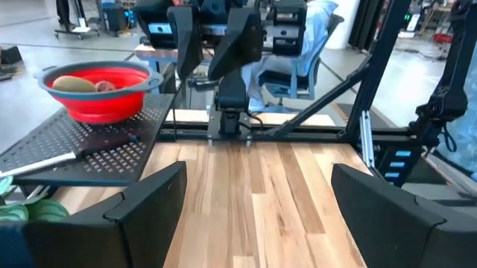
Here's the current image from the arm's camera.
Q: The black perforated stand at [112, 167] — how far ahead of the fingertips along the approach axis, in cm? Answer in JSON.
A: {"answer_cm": 23.0}
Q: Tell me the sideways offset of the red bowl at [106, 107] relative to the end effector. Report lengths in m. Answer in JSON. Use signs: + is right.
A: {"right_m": -0.249}
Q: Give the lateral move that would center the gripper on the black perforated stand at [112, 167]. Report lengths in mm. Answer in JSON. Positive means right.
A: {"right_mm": -206}
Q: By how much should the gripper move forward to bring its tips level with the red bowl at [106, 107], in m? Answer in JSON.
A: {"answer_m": 0.323}
